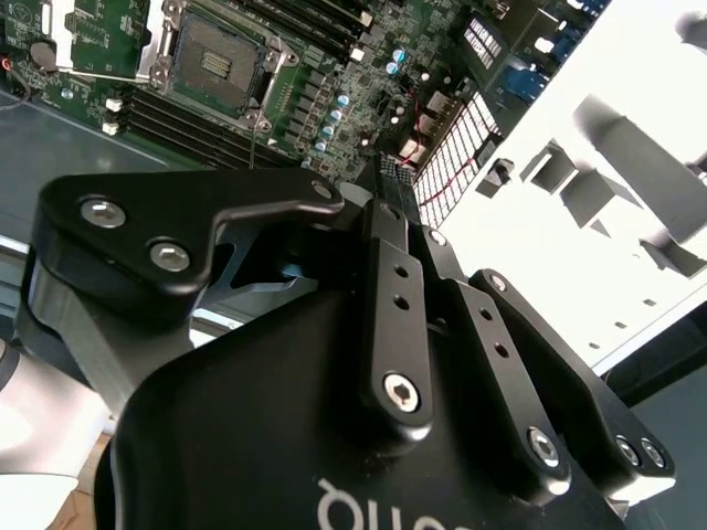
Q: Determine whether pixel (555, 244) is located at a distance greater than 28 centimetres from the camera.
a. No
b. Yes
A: b
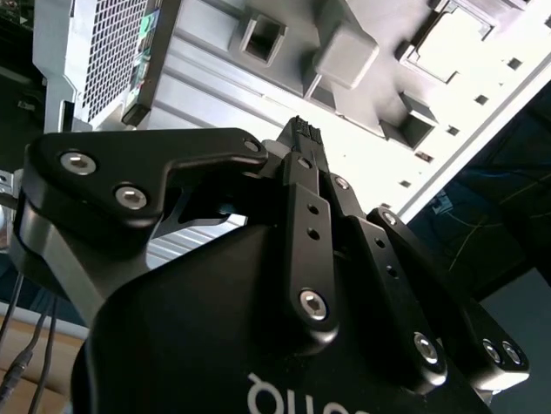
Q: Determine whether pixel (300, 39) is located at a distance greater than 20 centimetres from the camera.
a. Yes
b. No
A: a
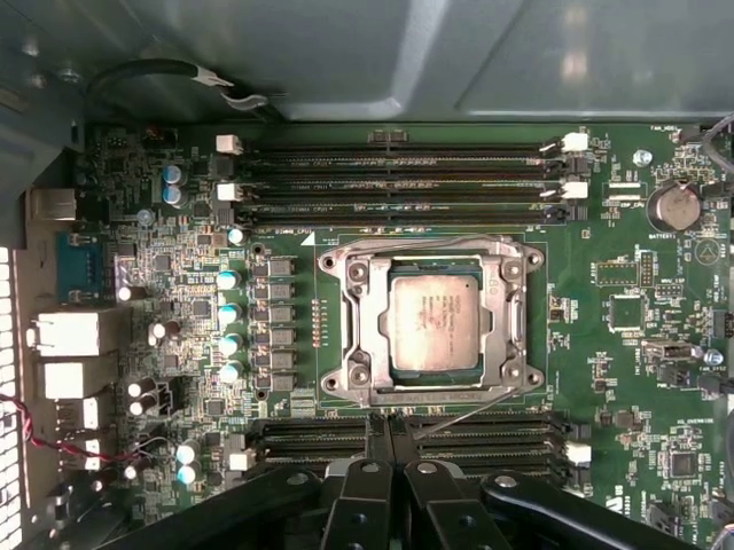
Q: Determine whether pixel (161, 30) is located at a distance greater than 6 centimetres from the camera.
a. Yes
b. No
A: a
